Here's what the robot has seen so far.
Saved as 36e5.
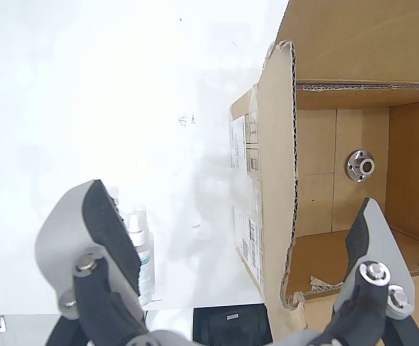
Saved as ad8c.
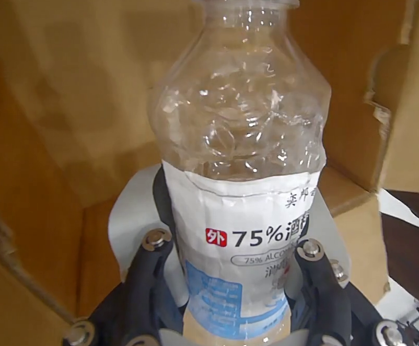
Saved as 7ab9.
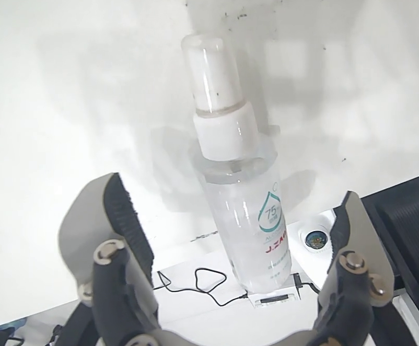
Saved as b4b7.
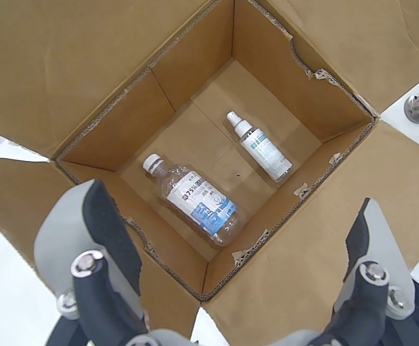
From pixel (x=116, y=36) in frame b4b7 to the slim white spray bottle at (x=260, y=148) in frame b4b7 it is 24 centimeters.
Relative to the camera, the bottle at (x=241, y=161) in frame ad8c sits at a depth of 8 centimeters.
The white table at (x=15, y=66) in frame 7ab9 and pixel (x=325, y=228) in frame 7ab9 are 53 centimeters apart.
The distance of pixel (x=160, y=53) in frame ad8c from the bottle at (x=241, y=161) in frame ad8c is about 22 centimeters.
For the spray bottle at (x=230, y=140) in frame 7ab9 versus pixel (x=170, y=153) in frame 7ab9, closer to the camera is the spray bottle at (x=230, y=140) in frame 7ab9.
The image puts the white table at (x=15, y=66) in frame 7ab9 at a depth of 13 centimeters.
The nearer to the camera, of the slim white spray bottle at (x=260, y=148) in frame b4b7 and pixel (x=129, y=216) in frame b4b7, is pixel (x=129, y=216) in frame b4b7.
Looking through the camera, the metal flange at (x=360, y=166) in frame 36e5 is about 42 centimeters away.
